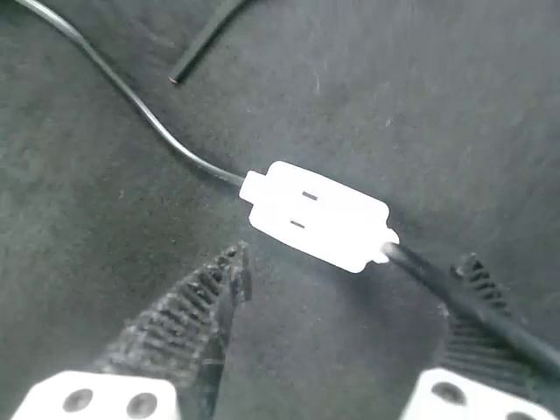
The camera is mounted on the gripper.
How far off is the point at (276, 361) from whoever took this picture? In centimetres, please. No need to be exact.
18 centimetres
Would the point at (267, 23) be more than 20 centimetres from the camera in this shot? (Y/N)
N
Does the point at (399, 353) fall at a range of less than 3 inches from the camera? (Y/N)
N
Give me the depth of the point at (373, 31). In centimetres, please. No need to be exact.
17 centimetres
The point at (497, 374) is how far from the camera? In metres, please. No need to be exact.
0.08 metres
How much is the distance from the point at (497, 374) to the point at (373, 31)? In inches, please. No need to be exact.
5 inches
